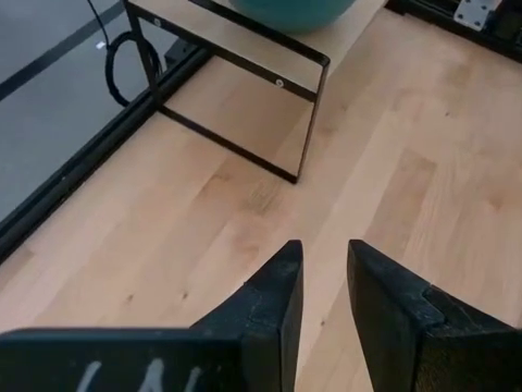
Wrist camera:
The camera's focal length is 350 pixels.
Is my end effector aligned on the teal bowl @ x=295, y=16 inside 0.05 m? Yes or no?
no
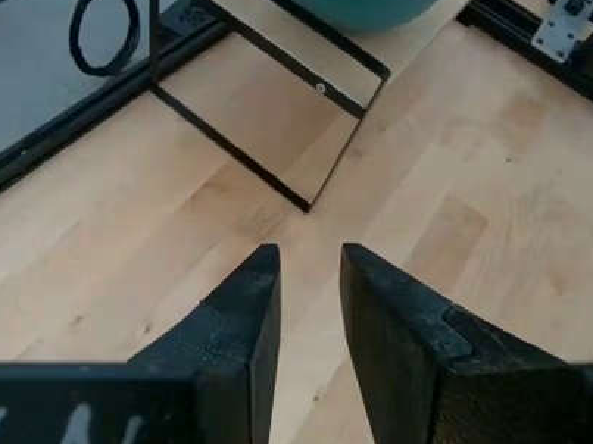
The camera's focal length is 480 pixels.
Is my end effector aligned on the teal bowl @ x=364, y=2 inside 0.04 m? Yes or no?
no
